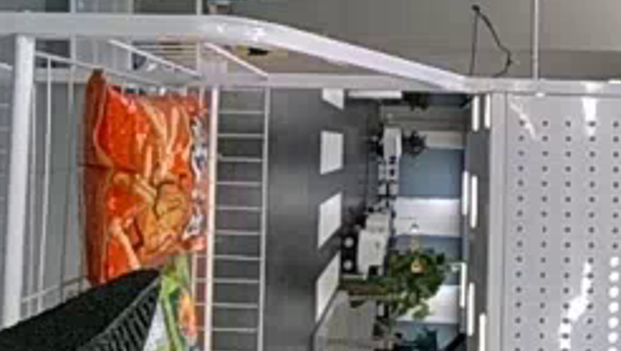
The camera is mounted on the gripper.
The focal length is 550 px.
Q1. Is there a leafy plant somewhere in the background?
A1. Yes, a leafy green plant can be seen in the background.

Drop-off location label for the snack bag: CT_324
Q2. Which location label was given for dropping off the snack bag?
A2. CT_324

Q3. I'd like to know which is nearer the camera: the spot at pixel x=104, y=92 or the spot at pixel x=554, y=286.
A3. the spot at pixel x=104, y=92

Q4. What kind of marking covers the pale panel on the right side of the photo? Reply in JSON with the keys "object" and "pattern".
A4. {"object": "pale panel", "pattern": "rows of small dark dots"}

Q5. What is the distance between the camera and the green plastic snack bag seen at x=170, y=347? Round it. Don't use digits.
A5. fifty-one centimetres

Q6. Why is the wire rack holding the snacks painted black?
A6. The wire rack is actually white, not black.

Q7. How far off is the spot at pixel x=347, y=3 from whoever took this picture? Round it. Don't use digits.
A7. two hundred twenty centimetres

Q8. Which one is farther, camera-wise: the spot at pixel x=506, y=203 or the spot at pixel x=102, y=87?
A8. the spot at pixel x=506, y=203

